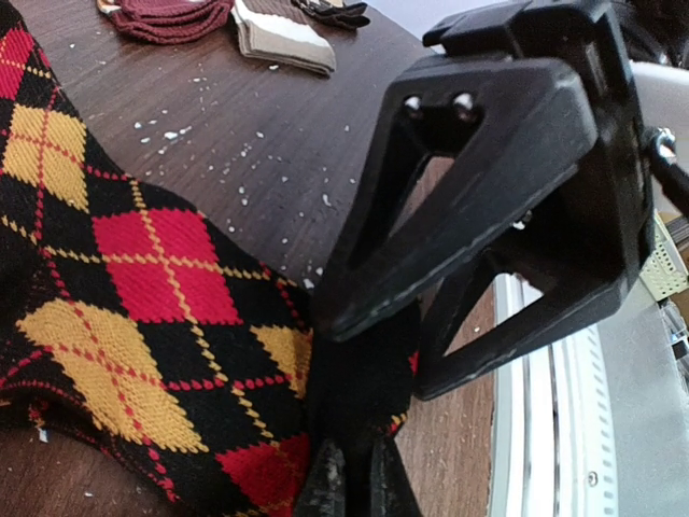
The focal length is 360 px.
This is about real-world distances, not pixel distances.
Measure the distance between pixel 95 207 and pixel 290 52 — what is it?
17.7 centimetres

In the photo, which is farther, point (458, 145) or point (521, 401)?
point (521, 401)

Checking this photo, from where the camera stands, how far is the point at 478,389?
0.154 meters

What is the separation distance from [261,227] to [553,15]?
11.9 centimetres

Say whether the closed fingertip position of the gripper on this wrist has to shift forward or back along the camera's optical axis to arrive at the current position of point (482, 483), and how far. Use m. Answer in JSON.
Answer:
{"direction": "forward", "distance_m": 0.034}

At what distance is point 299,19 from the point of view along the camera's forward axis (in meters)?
0.254

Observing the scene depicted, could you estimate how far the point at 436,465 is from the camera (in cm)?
12.1

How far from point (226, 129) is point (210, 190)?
1.56 inches

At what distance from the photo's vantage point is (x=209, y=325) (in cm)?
9.2

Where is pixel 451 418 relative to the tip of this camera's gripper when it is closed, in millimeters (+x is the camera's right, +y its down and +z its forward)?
(39, 9, 43)

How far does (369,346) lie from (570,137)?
73 millimetres

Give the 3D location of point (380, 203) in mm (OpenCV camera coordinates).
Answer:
(7, -18, 97)

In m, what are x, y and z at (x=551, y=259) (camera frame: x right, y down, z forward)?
(0.066, -0.003, 0.109)

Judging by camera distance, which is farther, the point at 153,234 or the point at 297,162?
the point at 297,162

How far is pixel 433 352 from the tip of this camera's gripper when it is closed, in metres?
0.041

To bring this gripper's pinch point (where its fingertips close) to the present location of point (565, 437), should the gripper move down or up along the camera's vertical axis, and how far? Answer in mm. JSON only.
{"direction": "down", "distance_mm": 46}

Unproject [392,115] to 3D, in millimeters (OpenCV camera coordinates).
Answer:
(11, -44, 98)

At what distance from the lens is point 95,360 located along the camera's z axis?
0.068 metres

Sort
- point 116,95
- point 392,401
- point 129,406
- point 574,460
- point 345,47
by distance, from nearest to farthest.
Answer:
1. point 129,406
2. point 392,401
3. point 116,95
4. point 574,460
5. point 345,47

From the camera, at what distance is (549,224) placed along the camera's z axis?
0.387 feet

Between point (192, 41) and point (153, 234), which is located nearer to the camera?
point (153, 234)

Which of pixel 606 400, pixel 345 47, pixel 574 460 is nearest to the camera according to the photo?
pixel 574 460

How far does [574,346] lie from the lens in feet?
0.737

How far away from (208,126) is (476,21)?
12.0 centimetres

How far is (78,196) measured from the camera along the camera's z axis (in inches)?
3.40

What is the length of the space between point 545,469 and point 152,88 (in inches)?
10.67

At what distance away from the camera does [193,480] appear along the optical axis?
0.069m
